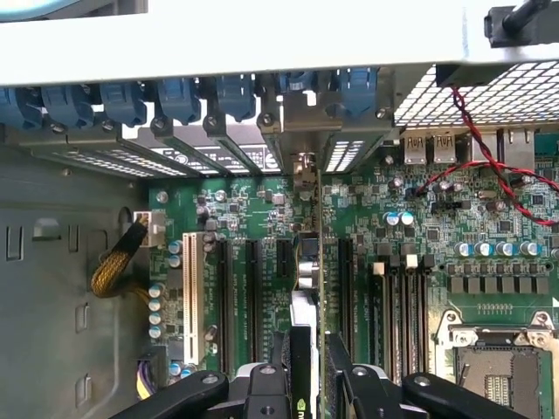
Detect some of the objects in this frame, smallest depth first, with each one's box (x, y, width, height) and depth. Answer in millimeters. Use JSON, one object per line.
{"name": "blue plastic clip", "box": [340, 67, 37, 50], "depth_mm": 109}
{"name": "blue plastic clip", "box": [216, 74, 40, 48], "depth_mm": 115}
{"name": "blue plastic clip", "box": [157, 78, 44, 48], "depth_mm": 116}
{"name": "blue plastic clip", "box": [100, 82, 47, 45], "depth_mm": 117}
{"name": "blue plastic clip", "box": [280, 72, 34, 21], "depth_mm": 118}
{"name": "blue plastic clip", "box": [41, 85, 53, 43], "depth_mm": 118}
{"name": "blue plastic clip", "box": [0, 88, 43, 42], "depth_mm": 119}
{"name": "black PCIe slot", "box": [338, 238, 17, 122], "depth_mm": 223}
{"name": "black PCIe slot", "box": [245, 240, 18, 122], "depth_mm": 224}
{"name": "white PCI slot", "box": [183, 233, 22, 132], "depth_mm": 225}
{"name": "green motherboard", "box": [149, 164, 410, 254], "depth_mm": 225}
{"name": "black PCIe slot", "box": [276, 239, 18, 39], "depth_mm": 227}
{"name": "black PCIe slot", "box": [216, 240, 18, 134], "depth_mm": 231}

